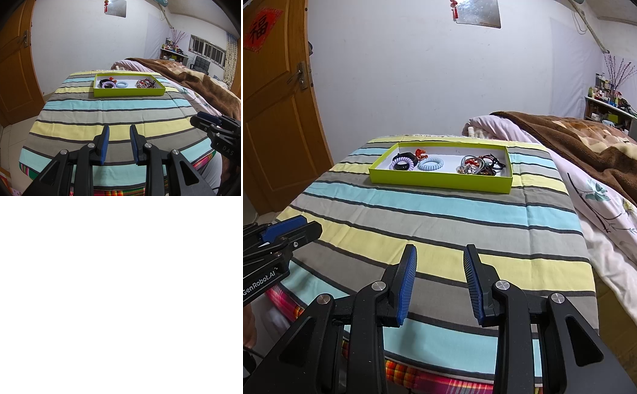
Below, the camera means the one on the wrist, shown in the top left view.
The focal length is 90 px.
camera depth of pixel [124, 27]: 1187 mm
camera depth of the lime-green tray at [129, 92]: 323 mm
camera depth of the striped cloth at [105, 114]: 256 mm
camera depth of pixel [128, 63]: 764 mm
